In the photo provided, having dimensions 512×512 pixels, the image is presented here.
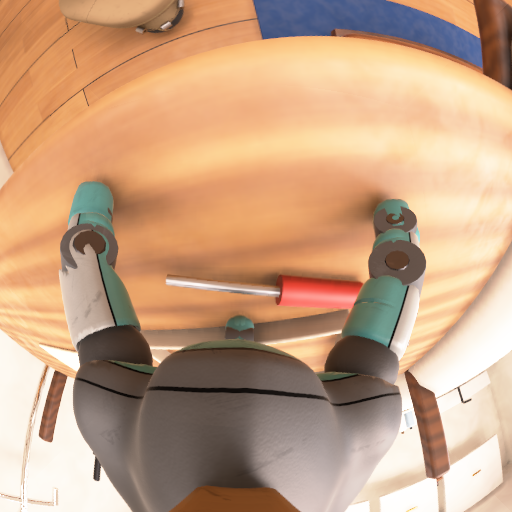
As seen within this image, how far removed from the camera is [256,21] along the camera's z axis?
466 millimetres

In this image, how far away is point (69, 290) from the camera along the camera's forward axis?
0.164ft

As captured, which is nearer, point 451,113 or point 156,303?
point 451,113

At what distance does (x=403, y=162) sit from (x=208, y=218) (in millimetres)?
108

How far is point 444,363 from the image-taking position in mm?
261

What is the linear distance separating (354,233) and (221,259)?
0.266 feet

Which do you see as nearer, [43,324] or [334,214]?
[334,214]

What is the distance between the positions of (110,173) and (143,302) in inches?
4.32

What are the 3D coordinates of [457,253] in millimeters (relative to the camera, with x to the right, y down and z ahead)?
(175, -2, 132)

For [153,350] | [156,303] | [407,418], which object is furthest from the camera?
[407,418]

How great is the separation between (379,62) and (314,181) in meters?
0.068

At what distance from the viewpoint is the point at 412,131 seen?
7.6 cm

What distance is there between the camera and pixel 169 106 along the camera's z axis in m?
0.072

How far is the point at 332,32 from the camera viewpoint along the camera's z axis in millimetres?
443

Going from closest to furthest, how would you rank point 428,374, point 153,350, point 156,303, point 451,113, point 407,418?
point 451,113
point 156,303
point 153,350
point 428,374
point 407,418

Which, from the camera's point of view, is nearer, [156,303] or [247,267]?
[247,267]

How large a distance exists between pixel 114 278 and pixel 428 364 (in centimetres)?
51.4

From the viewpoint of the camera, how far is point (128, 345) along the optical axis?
0.166 ft

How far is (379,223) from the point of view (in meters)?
0.085

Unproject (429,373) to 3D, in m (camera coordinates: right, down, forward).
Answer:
(0.359, 0.243, 0.304)

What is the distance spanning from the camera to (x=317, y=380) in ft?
0.111

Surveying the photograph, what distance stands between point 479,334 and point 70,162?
0.469 meters

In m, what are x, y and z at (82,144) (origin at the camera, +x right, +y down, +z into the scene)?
(-0.088, -0.057, 0.076)
